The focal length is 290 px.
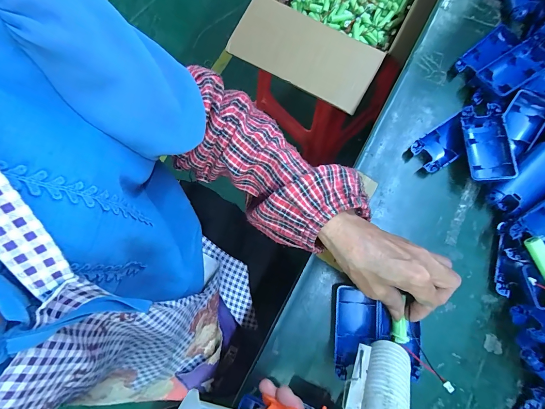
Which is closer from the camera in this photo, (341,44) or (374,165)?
(374,165)

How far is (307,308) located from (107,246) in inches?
8.16

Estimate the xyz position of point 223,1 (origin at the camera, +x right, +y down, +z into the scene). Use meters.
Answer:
(-0.188, -0.793, 1.152)

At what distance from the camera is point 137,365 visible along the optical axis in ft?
1.166

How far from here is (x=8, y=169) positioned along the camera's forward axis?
0.159 m

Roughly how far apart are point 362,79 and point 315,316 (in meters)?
0.401

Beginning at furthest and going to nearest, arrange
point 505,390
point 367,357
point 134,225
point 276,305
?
point 276,305, point 505,390, point 367,357, point 134,225

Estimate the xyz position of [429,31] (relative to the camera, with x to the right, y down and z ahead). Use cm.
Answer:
(20.6, -22.6, 37.1)

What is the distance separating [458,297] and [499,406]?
0.110 meters

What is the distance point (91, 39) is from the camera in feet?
0.580

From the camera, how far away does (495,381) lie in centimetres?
29.2

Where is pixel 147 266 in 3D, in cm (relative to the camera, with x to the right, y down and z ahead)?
(-11.7, 5.9, 28.3)

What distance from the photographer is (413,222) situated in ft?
1.077

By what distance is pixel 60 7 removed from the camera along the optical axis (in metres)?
0.157

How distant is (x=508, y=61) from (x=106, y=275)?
18.52 inches

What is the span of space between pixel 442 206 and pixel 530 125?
0.463 ft

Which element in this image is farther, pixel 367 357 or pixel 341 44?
pixel 341 44

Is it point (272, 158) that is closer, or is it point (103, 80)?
point (103, 80)

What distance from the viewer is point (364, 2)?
65.0 cm

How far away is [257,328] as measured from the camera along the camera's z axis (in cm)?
46.5

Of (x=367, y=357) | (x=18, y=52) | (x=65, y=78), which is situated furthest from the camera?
(x=367, y=357)

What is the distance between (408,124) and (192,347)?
411 mm

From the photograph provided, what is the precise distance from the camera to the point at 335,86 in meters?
0.503
